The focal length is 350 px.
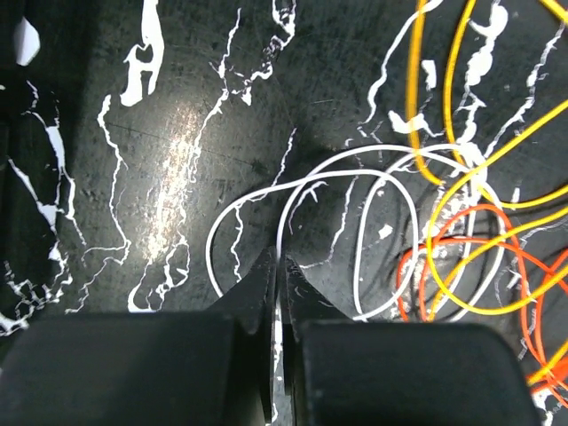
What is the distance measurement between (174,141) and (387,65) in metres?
0.091

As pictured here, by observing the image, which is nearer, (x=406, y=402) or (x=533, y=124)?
(x=406, y=402)

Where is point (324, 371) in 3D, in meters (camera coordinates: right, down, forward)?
(0.004, 0.015, 0.033)

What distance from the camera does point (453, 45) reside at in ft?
0.438

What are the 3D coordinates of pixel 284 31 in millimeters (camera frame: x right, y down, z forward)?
(0, -71, 131)

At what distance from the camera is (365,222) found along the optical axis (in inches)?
6.13

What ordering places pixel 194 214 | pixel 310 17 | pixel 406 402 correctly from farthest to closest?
pixel 194 214 → pixel 310 17 → pixel 406 402

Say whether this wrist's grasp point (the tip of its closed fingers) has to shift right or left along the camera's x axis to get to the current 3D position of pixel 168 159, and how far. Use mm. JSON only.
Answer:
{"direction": "left", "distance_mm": 47}

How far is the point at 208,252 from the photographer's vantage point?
0.159 m

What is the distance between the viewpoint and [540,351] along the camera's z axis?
176 mm

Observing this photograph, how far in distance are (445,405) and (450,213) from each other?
140 millimetres

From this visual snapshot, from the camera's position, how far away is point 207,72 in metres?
0.135

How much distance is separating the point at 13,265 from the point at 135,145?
83mm

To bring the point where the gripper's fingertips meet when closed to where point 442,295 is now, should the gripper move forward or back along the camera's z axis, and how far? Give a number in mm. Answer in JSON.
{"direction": "forward", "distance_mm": 18}

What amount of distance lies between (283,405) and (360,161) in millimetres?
105

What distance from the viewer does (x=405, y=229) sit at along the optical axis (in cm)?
15.7

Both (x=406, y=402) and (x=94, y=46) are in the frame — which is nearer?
(x=406, y=402)

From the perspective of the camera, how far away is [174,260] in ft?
0.525

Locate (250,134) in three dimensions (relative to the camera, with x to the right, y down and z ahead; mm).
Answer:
(-14, -34, 143)

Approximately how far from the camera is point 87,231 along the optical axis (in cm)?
15.4

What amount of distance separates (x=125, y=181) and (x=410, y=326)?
5.56 inches

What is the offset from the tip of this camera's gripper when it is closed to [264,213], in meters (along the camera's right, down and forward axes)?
(-0.008, -0.021, 0.005)

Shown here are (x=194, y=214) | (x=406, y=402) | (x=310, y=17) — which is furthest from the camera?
(x=194, y=214)

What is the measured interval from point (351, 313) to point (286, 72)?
4.47 inches

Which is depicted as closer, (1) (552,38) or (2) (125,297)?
(1) (552,38)

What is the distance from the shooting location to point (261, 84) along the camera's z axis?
0.137 meters

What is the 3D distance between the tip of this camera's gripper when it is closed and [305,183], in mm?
35
